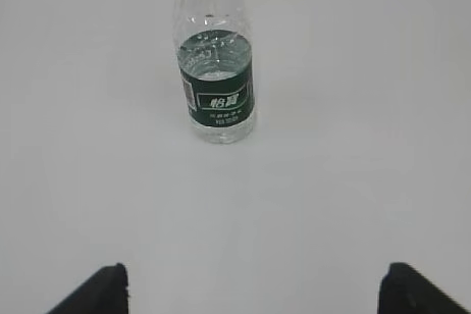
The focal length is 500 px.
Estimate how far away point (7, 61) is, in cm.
50.8
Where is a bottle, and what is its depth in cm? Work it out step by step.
Location: (214, 52)
Endpoints: (174, 50), (249, 41)
Apparent size = sqrt((249 - 174)**2 + (50 - 41)**2) = 76 px
Real size ~ 5.7 cm
Distance from the camera = focal length * real size / apparent size = 500 * 5.7 / 76 = 37.5 cm
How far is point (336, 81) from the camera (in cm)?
49.1
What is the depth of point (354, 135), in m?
0.447
